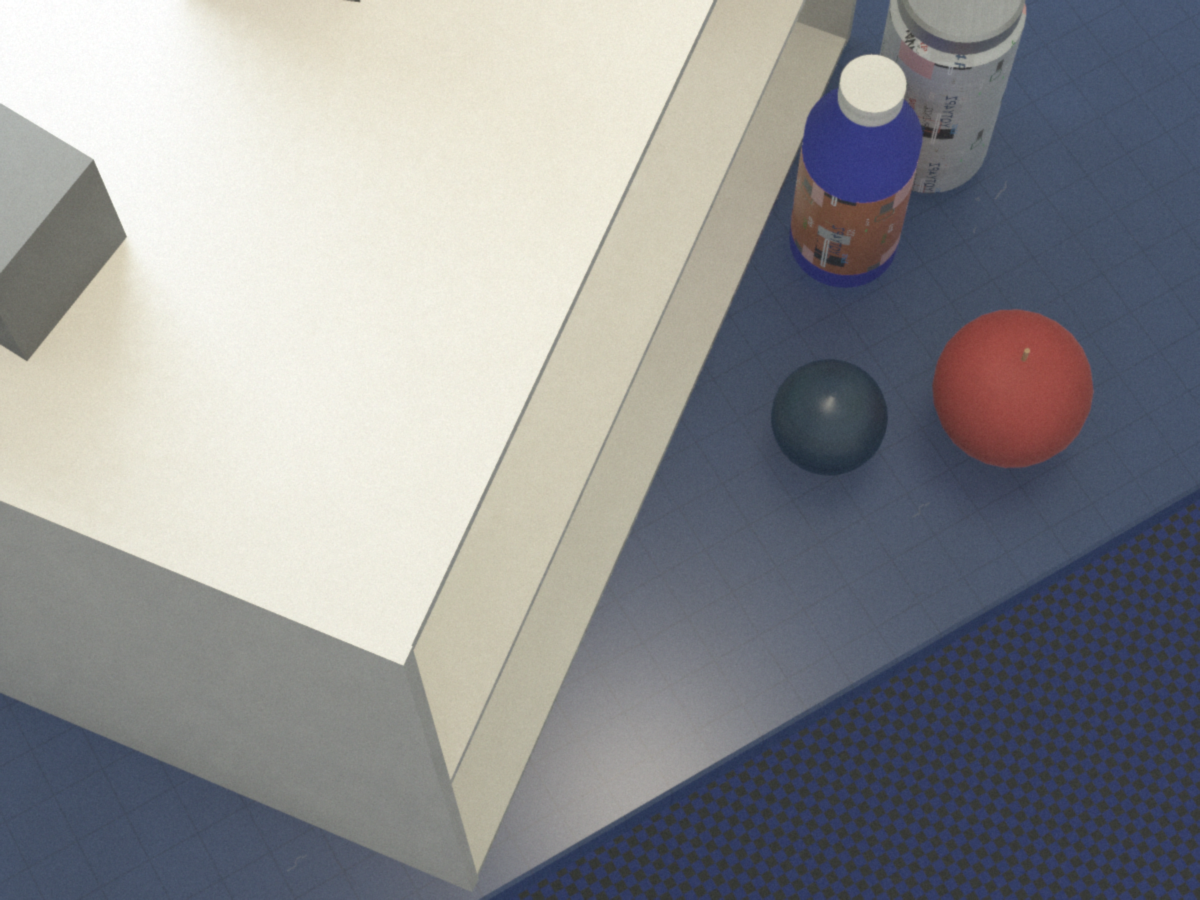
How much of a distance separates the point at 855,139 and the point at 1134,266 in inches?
8.03

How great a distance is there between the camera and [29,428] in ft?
2.587

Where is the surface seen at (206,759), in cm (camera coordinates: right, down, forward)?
(-17.7, 14.0, 107.3)

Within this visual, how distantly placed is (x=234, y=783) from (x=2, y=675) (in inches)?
4.62

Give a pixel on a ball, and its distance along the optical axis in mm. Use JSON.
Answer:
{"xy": [829, 417], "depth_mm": 1131}

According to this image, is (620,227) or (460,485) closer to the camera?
(460,485)

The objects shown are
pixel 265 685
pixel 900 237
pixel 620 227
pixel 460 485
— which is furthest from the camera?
pixel 900 237

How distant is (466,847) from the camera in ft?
3.390

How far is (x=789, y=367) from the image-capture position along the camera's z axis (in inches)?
47.23

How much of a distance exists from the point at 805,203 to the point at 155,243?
1.418 ft

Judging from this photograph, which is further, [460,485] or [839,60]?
[839,60]

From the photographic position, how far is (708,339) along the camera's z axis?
3.931 feet

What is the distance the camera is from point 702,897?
197.6cm

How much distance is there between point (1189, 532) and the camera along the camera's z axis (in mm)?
2089

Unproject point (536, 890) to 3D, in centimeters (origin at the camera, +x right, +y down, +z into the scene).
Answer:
(-5.3, 36.6, 197.9)

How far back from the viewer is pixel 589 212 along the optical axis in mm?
816

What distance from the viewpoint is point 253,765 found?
40.81 inches

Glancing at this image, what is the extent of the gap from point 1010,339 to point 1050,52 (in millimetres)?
215
